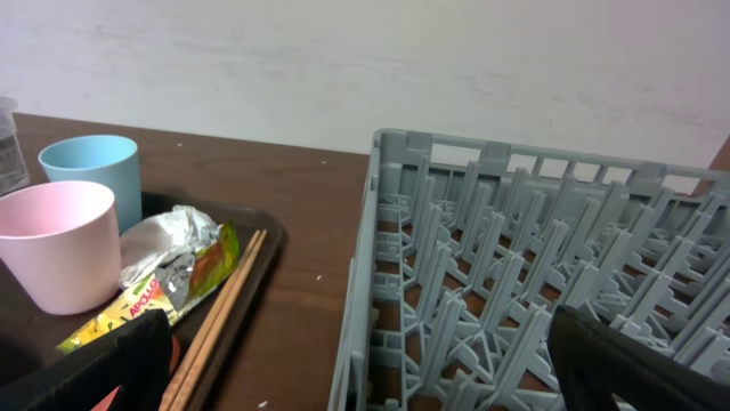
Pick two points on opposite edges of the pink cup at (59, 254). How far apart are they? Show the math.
Real size ≈ 9.8 cm
Opposite edges: (54, 183), (64, 313)
Size in pixels = √((64 - 54)² + (313 - 183)²) = 130 px
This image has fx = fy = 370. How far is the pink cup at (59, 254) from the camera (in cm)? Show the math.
Distance from the camera = focal length × real size / size in pixels = 370 × 9.8 / 130 = 27.9 cm
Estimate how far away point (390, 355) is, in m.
0.27
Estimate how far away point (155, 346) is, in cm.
7.3
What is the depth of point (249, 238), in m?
0.39
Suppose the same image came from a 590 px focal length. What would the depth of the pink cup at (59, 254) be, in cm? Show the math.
Distance from the camera = focal length × real size / size in pixels = 590 × 9.8 / 130 = 44.5 cm
